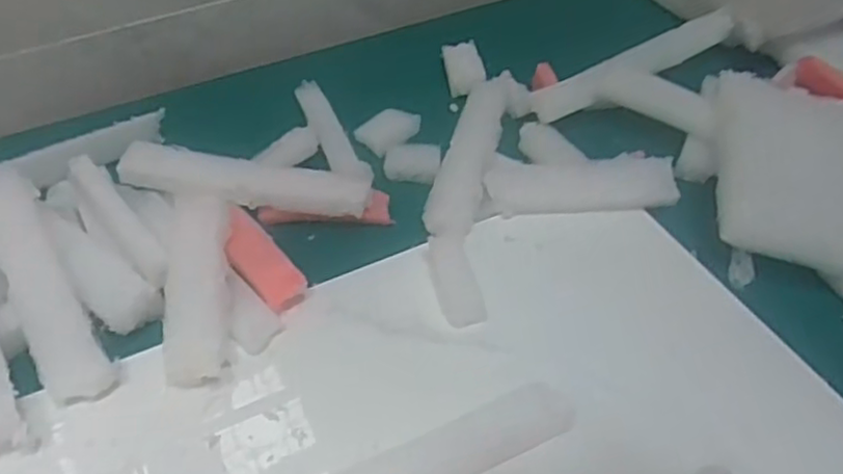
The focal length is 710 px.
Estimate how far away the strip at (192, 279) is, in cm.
43.6
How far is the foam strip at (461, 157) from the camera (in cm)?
55.1
